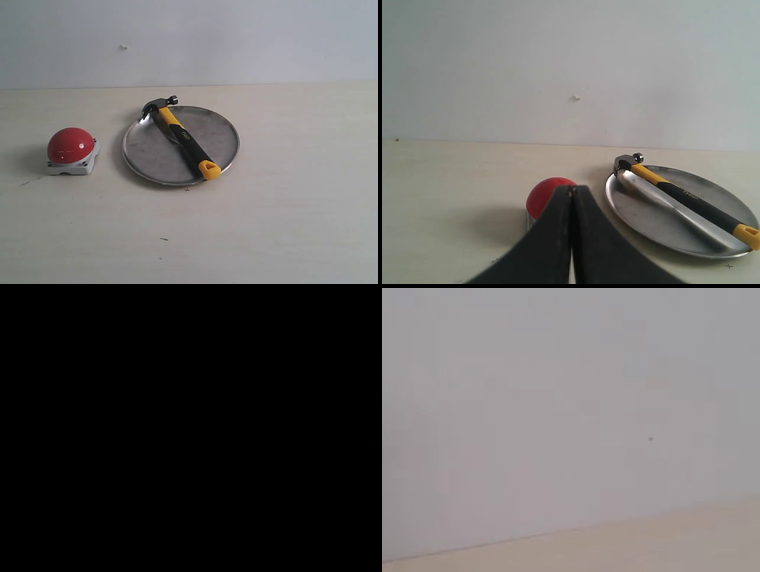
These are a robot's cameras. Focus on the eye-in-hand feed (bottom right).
[request] What is the distance between the camera and pixel column 434, row 362 (cm)?
[reply] 66.9
[request] What is the distance between the camera and pixel column 629, row 481 (cm)?
[reply] 73.0
[request] What is the distance between the camera and pixel column 587, row 324 (cm)?
[reply] 67.2
[request] What is the distance between the camera and pixel column 689, row 355 (cm)?
[reply] 69.3
[request] What is the distance between the camera and pixel column 434, row 399 (cm)?
[reply] 68.1
[request] What is the distance between the camera and pixel column 440, row 539 (cm)?
[reply] 73.0
